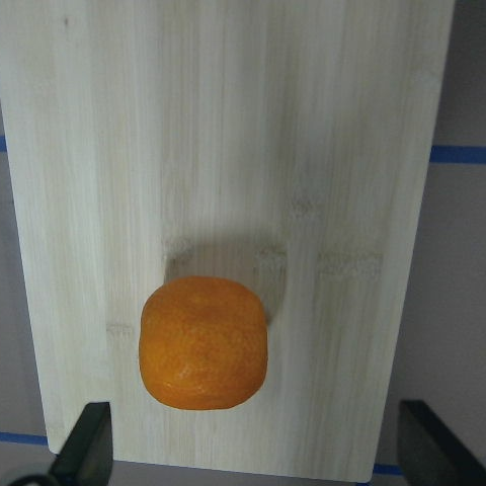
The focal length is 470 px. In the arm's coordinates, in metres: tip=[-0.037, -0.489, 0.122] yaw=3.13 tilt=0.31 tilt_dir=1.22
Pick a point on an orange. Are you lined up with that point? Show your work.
Orange: at (204, 334)
Where the gripper would land: (255, 303)
Offset right in the picture ≈ -0.022 m
Offset up in the picture ≈ -0.003 m
Picture right, in the arm's axes = (cos(yaw), sin(yaw)) = (cos(3.13), sin(3.13)) = (-1.000, 0.012)
Picture up, in the arm's axes = (-sin(yaw), cos(yaw)) = (-0.012, -1.000)
Move = offset right · picture right + offset up · picture up = -0.022 · (-1.000, 0.012) + (-0.003) · (-0.012, -1.000) = (0.022, 0.003) m
Goal = tip + move = (-0.037, -0.489) + (0.022, 0.003) = (-0.015, -0.486) m
Length of the move = √(0.022² + 0.003²) = 0.022 m
Lined up (within 0.02 m)? 0.022 ≥ 0.02, so no
